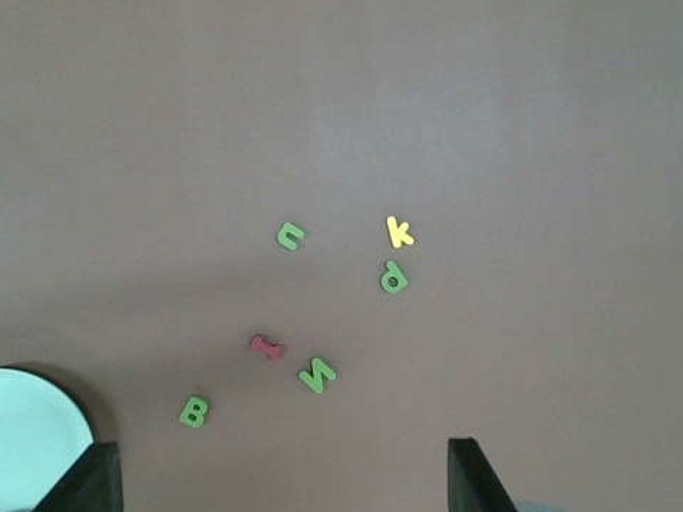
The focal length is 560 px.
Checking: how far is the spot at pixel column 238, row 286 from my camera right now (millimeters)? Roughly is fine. 591
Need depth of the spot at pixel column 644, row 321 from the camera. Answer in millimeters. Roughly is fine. 614
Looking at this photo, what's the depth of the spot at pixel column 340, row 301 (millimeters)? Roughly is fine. 597
